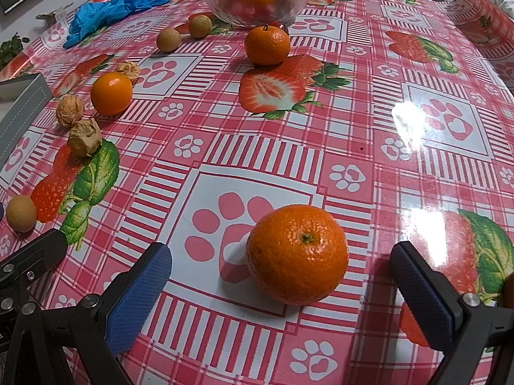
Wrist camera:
the mandarin distance from viewpoint - 3 inches
